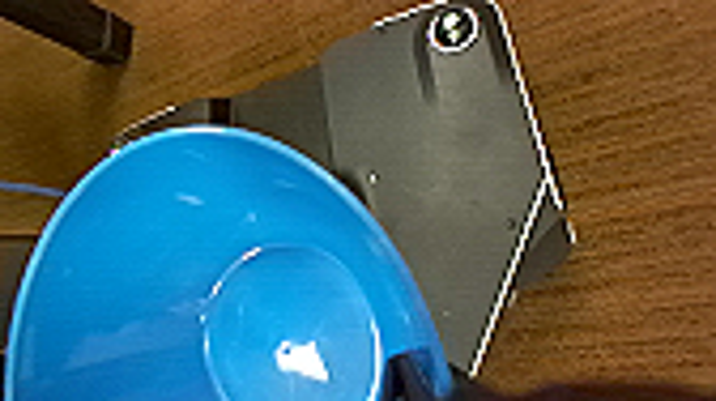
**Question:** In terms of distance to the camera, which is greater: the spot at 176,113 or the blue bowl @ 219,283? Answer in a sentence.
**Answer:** The more distant is the spot at 176,113.

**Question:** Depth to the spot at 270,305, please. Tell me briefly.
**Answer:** Looks like 19.1 cm.

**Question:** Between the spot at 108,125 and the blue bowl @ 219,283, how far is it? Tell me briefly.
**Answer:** 94.0 cm or so.

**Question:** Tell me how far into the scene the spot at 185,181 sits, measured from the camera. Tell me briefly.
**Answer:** Around 16.0 cm.

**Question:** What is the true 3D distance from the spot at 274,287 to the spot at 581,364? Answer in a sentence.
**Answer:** My estimate is 46.0 cm.

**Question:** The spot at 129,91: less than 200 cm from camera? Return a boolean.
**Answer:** true

